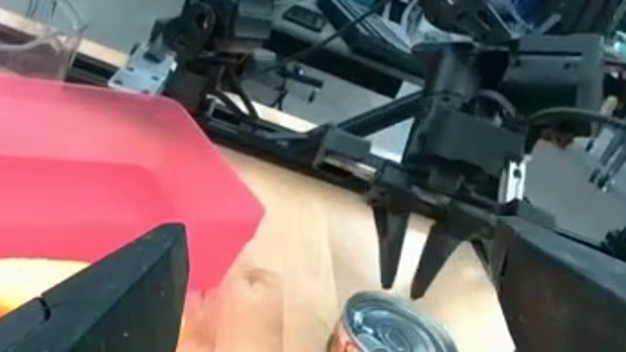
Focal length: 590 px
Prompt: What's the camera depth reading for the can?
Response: It's roughly 380 millimetres from the lens.

